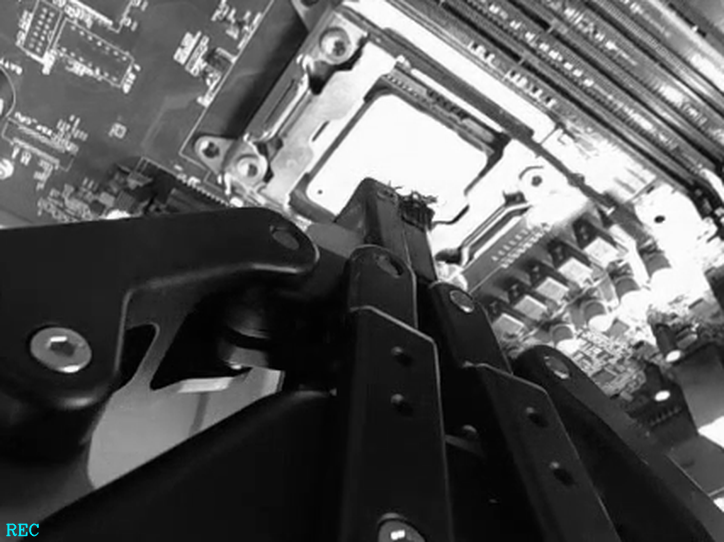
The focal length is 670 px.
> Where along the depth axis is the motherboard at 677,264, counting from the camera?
approximately 22.3 cm
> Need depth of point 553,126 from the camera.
approximately 19.0 cm
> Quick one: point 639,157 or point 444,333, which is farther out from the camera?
point 639,157
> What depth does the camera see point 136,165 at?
approximately 20.5 cm
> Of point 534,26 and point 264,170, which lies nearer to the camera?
point 534,26
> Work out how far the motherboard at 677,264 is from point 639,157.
approximately 5.0 cm
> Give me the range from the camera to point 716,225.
approximately 19.5 cm
